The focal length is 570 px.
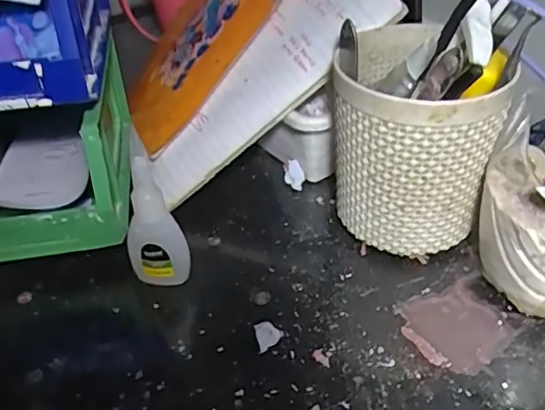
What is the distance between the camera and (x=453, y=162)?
0.301 metres

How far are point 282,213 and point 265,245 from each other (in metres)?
0.032

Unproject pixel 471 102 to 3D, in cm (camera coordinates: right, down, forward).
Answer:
(9.6, -4.9, 27.6)

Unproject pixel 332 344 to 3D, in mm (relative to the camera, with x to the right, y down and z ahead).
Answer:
(32, 74, 303)

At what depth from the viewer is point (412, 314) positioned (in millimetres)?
316

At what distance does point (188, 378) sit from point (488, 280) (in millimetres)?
176

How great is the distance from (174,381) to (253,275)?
0.266 ft

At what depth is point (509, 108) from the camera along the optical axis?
0.304 m

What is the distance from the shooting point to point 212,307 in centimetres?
32.8

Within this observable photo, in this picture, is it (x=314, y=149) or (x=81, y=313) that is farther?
(x=314, y=149)

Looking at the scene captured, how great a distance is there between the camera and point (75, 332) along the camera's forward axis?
320 millimetres

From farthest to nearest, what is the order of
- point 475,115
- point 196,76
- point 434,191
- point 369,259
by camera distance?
point 196,76
point 369,259
point 434,191
point 475,115

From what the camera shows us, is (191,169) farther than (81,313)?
Yes

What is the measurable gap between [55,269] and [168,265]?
72 mm

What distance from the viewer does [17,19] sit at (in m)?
0.333

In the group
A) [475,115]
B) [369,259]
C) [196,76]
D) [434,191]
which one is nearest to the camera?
[475,115]

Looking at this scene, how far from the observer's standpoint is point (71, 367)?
299 millimetres

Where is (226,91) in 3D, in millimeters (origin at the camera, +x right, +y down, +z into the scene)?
(-30, -73, 368)

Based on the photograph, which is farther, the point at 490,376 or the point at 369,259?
the point at 369,259

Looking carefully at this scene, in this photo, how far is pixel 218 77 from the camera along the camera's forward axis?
0.379 metres

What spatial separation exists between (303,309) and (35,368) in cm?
14.6

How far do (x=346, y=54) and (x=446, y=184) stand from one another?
0.298ft

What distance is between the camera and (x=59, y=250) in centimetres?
34.3
